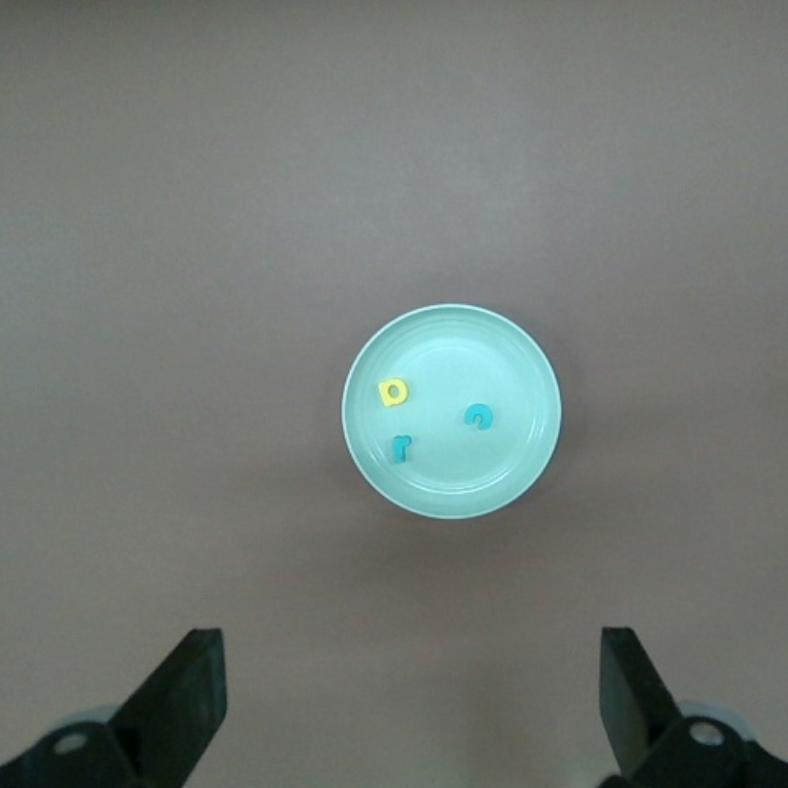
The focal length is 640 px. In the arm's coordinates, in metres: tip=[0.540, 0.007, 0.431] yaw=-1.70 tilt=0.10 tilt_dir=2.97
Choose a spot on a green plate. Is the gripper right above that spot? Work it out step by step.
Green plate: at (452, 409)
Spot straight below the gripper: (445, 381)
Offset right in the image ≈ 0.006 m
Offset up in the image ≈ -0.026 m
Image right, in the arm's axes = (cos(yaw), sin(yaw)) = (cos(-1.70), sin(-1.70)) = (-0.129, -0.992)
Image up, in the arm's axes = (-sin(yaw), cos(yaw)) = (0.992, -0.129)
Move = offset right × image right + offset up × image up = 0.006 × (-0.129, -0.992) + (-0.026) × (0.992, -0.129) = (-0.027, -0.003) m
Goal = tip + move = (0.540, 0.007) + (-0.027, -0.003) = (0.513, 0.004) m
Length of the move = √((-0.027)² + (-0.003)²) = 0.027 m
Lined up (within 0.02 m)? 0.027 ≥ 0.02, so no
